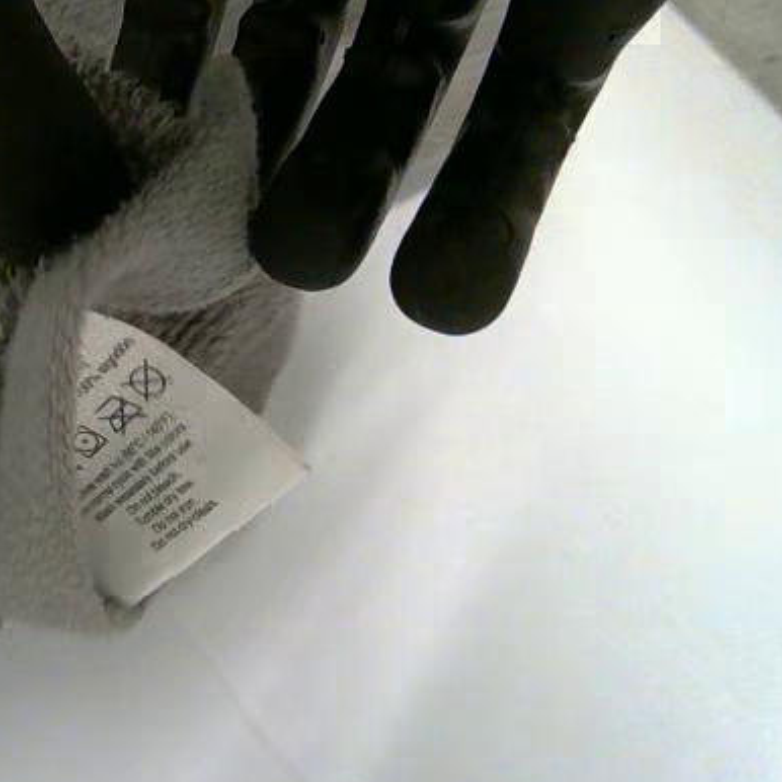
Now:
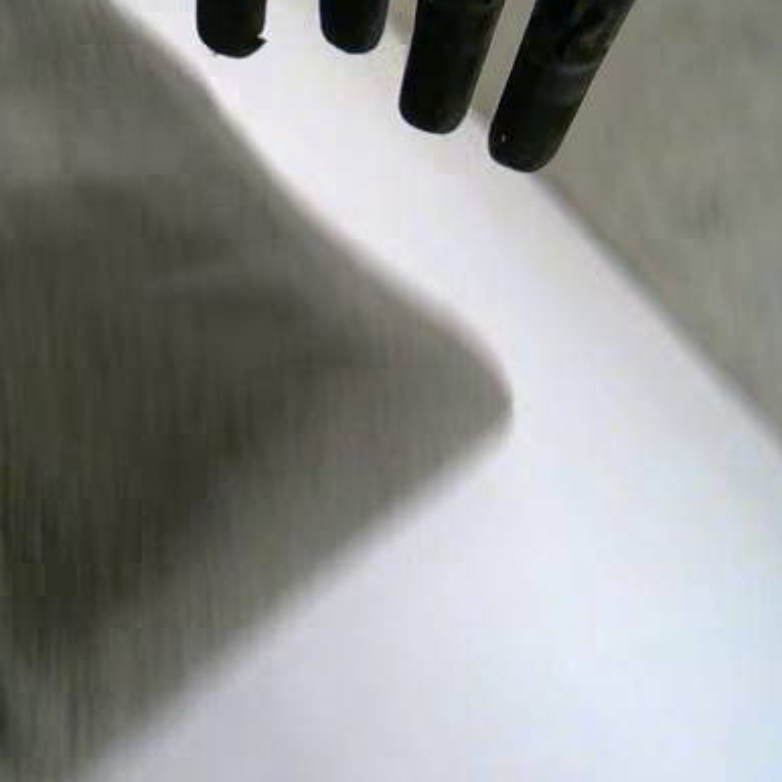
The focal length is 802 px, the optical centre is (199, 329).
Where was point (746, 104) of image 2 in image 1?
out of view
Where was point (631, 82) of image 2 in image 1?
out of view
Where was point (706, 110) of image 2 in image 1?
out of view
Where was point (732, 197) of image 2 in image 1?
out of view
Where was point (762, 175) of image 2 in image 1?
out of view
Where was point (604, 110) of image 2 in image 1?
out of view
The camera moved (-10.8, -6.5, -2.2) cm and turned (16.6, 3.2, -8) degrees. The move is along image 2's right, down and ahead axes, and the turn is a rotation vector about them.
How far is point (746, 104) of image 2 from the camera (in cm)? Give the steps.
In image 1: out of view, so can't triangulate
Depth ≈ 55.1 cm
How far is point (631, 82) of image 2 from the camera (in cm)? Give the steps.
In image 1: out of view, so can't triangulate
Depth ≈ 59.2 cm
